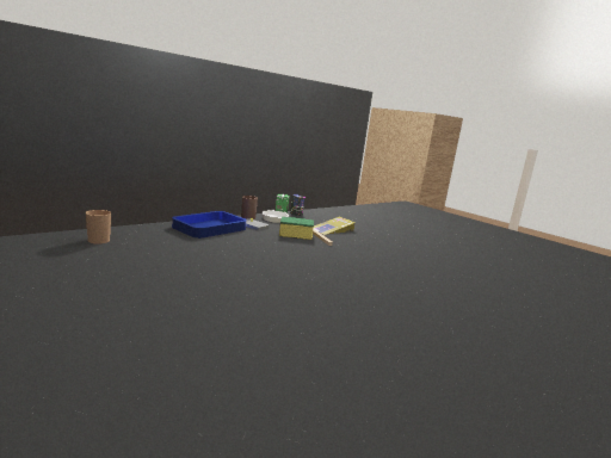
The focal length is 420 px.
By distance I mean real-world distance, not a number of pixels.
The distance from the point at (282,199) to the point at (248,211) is 14 cm.
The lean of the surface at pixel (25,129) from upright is 0°.
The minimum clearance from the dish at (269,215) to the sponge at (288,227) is 8 cm.
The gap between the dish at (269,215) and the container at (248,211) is 2 cm.
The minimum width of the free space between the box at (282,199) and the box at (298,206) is 2 cm.
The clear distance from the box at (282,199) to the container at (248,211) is 9 cm.
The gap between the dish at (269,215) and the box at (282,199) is 2 cm.
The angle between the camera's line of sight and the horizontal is 15°.
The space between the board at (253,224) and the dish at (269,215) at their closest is 5 cm.
